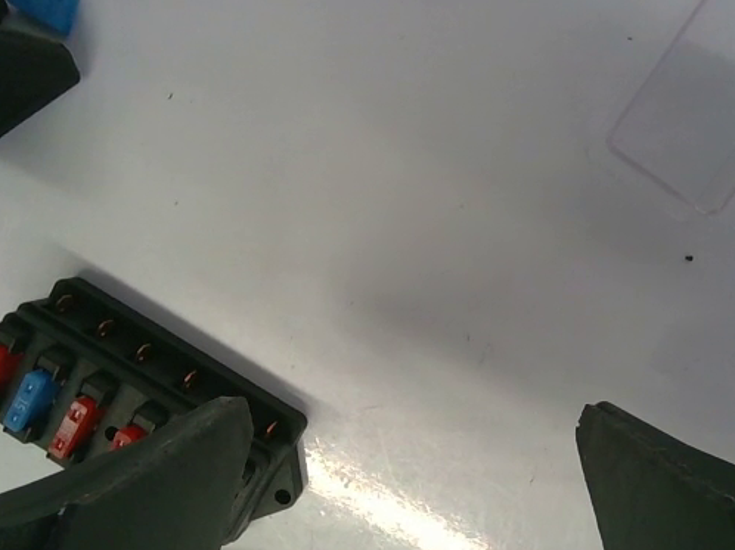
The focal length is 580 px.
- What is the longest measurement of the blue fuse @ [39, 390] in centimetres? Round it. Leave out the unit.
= 2
